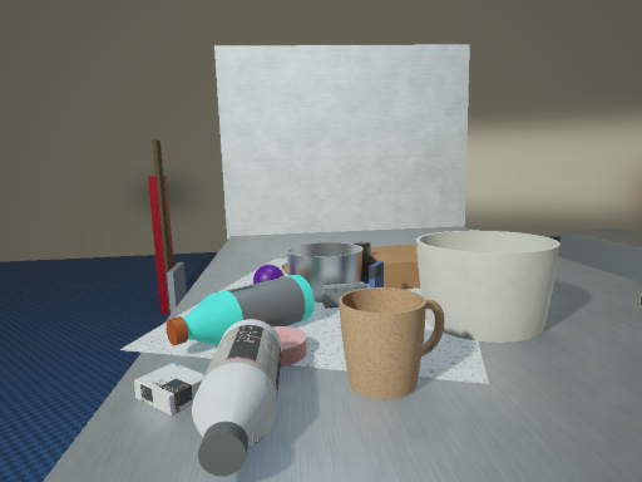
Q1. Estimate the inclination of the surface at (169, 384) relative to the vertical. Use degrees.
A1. 90

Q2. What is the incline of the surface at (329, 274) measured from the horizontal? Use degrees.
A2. 86

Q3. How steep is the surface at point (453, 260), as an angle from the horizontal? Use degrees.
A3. 87

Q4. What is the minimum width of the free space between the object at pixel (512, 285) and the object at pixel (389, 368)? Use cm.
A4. 6.8

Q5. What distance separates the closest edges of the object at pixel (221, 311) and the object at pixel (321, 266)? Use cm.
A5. 6.2

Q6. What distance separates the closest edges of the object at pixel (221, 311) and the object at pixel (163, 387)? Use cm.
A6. 3.7

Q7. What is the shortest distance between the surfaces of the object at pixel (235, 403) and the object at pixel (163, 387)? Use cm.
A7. 0.8

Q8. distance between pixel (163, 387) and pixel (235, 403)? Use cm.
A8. 12.1

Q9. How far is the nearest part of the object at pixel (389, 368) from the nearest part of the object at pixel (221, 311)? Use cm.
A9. 12.6

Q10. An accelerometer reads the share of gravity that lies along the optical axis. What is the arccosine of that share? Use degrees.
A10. 80

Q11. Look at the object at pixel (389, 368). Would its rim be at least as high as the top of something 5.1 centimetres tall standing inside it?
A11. yes

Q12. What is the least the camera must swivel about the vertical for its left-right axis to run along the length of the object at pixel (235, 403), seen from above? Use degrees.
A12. 87

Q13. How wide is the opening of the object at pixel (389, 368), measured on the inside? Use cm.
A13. 7.6

